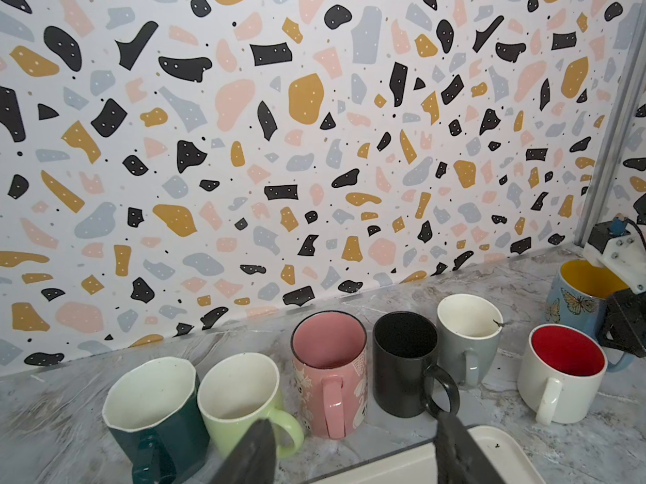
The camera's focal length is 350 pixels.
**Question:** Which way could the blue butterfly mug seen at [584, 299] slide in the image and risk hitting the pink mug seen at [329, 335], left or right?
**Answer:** left

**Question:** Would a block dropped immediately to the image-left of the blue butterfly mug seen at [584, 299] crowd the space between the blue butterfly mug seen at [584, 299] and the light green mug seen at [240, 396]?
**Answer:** yes

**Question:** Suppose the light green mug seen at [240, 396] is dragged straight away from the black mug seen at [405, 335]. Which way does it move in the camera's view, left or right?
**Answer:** left

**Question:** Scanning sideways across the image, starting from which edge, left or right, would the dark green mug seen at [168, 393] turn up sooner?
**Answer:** left

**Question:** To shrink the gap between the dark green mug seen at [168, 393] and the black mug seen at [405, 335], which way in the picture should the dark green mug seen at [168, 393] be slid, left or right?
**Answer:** right

